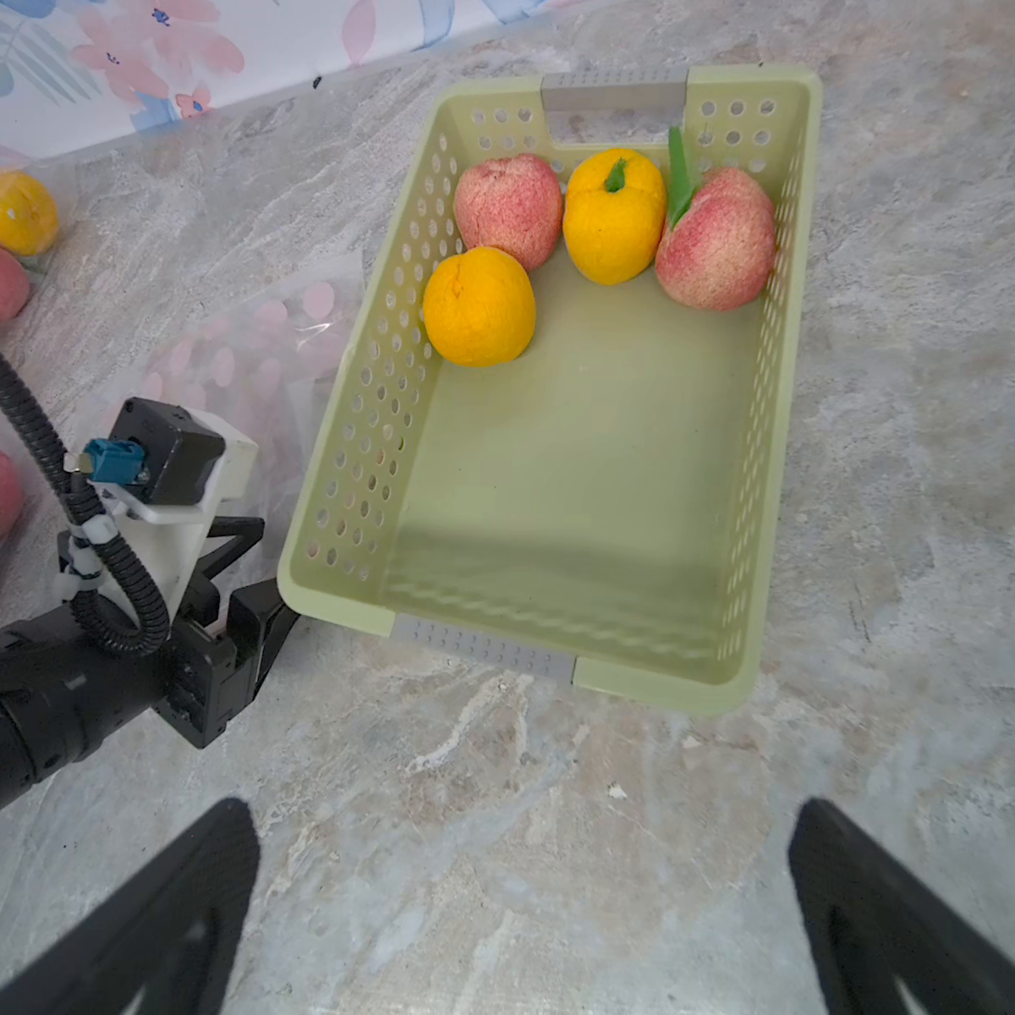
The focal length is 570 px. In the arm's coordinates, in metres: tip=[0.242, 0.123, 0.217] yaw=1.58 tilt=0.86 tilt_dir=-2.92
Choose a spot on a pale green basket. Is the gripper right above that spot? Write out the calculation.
Pale green basket: pixel (539, 512)
Spot straight below the gripper: (628, 773)
Error right in the image ≈ -0.045 m
Error up in the image ≈ 0.132 m
Image right, in the arm's axes = (cos(yaw), sin(yaw)) = (cos(1.58), sin(1.58)) = (-0.009, 1.000)
Image up, in the arm's axes = (-sin(yaw), cos(yaw)) = (-1.000, -0.009)
Move = error right × image right + error up × image up = -0.045 × (-0.009, 1.000) + 0.132 × (-1.000, -0.009) = (-0.132, -0.046) m
Target = tip + move = (0.242, 0.123) + (-0.132, -0.046) = (0.110, 0.077) m
Distance to move = √((-0.132)² + (-0.046)²) = 0.140 m
Lined up (within 0.02 m)? 0.140 ≥ 0.02, so no
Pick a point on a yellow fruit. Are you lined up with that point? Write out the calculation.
Yellow fruit: pixel (476, 298)
Spot straight below the gripper: (628, 773)
Error right in the image ≈ -0.068 m
Error up in the image ≈ 0.234 m
Image right, in the arm's axes = (cos(yaw), sin(yaw)) = (cos(1.58), sin(1.58)) = (-0.009, 1.000)
Image up, in the arm's axes = (-sin(yaw), cos(yaw)) = (-1.000, -0.009)
Move = error right × image right + error up × image up = -0.068 × (-0.009, 1.000) + 0.234 × (-1.000, -0.009) = (-0.233, -0.070) m
Target = tip + move = (0.242, 0.123) + (-0.233, -0.070) = (0.009, 0.053) m
Distance to move = √((-0.233)² + (-0.070)²) = 0.243 m
Lined up (within 0.02 m)? 0.243 ≥ 0.02, so no
